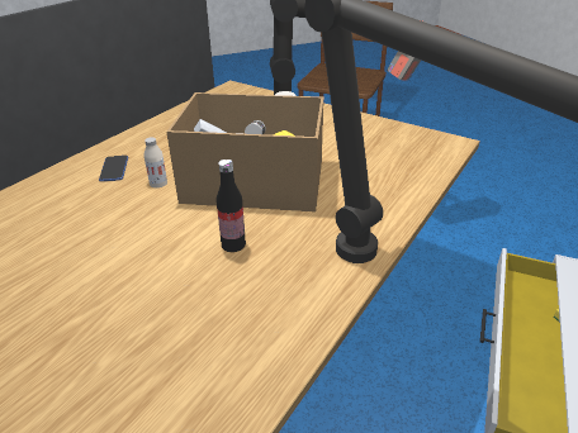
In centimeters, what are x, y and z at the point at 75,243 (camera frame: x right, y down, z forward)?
(-52.9, 6.7, 119.2)

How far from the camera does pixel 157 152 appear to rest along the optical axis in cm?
134.0

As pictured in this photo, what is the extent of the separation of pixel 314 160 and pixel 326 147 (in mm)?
401

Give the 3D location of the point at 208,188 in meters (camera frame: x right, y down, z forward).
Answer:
(-0.216, -0.077, 1.285)

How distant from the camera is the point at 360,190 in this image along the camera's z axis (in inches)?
40.94

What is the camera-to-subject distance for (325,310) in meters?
1.008

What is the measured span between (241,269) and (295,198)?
0.265m

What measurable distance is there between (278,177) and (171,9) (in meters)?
1.004

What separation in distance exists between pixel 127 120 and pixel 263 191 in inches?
32.84

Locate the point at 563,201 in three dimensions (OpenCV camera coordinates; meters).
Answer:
(1.452, -0.078, 2.560)

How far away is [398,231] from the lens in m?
1.222

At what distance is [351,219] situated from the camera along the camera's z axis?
41.79 inches

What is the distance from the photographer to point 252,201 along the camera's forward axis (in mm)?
1295

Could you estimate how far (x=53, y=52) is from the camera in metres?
1.490

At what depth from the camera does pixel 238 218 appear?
1111 mm

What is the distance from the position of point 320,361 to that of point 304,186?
0.486 metres

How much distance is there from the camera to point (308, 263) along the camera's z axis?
1.125 m
